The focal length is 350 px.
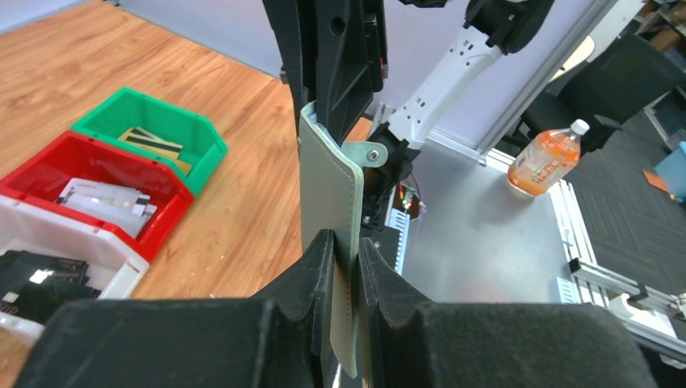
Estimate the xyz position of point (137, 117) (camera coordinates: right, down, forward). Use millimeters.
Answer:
(-353, -134, 578)

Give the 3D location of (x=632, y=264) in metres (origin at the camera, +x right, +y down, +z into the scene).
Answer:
(1.916, 0.455, 2.335)

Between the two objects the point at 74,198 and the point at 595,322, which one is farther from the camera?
the point at 74,198

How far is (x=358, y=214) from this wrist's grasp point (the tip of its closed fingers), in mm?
27

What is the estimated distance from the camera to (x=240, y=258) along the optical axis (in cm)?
51.8

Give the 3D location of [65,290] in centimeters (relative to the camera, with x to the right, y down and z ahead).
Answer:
(-32.6, 10.7, 39.6)

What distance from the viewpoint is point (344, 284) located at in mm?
135

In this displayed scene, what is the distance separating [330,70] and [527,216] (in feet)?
2.53

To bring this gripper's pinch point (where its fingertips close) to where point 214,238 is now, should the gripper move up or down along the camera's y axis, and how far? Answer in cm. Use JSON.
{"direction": "down", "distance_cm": 4.4}

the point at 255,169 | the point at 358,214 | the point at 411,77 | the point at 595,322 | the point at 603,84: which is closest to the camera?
the point at 595,322

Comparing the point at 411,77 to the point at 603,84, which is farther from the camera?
the point at 603,84

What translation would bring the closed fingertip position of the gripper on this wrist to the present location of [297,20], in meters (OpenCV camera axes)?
(-0.028, -0.115, 0.041)

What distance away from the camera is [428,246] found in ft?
2.15

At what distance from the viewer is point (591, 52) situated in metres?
2.39

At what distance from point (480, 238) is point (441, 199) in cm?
11.4

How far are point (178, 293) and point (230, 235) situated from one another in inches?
4.39

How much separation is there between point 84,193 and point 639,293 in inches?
40.98

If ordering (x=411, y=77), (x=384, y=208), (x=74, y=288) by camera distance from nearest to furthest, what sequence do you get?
(x=74, y=288)
(x=384, y=208)
(x=411, y=77)

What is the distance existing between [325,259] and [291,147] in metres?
0.61

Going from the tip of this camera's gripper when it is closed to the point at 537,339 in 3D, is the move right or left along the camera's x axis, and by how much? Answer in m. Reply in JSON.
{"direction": "right", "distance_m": 0.018}

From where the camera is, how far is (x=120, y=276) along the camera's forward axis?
40.6 centimetres

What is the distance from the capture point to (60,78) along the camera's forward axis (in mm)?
618

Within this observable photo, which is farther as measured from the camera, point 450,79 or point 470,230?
point 470,230

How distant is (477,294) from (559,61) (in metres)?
0.51

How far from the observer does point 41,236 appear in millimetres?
414

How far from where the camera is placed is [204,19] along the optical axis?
85.4cm

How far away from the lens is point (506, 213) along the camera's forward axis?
2.628ft
